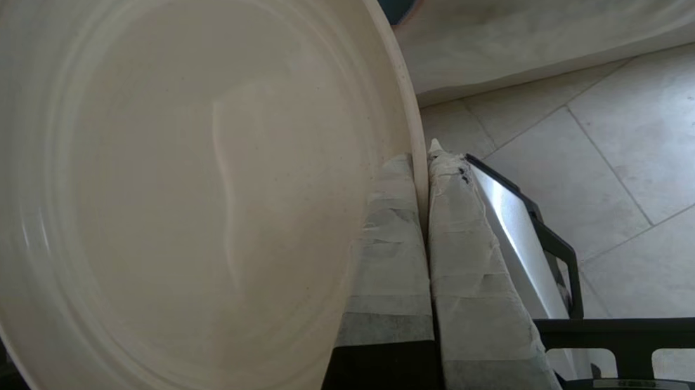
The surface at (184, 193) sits 206 millimetres from the camera.
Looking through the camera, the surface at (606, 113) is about 969 millimetres away.
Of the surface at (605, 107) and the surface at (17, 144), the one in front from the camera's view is the surface at (17, 144).
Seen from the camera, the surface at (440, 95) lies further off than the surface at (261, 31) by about 811 millimetres.
